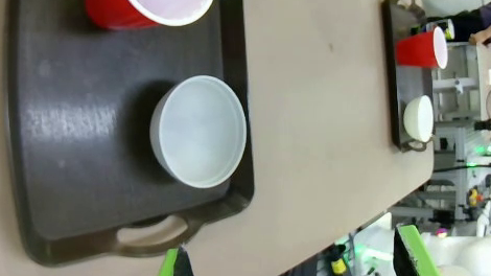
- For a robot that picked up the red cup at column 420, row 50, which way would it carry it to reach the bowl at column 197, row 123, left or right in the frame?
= left
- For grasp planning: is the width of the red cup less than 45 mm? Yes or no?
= no
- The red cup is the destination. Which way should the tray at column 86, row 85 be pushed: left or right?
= right
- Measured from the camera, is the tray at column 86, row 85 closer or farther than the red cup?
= closer
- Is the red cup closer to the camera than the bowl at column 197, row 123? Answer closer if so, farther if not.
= farther
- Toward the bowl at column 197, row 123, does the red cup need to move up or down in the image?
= down
